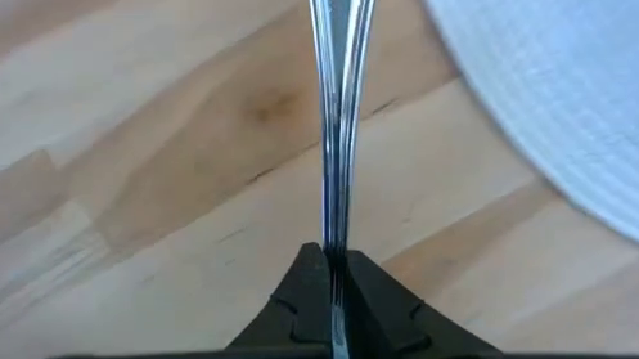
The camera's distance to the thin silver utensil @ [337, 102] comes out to 96 mm.
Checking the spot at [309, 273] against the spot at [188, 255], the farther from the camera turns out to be the spot at [188, 255].
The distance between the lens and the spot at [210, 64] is 128 mm.
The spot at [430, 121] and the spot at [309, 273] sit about 74 mm from each other.
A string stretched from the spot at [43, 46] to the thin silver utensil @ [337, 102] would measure 93 mm.
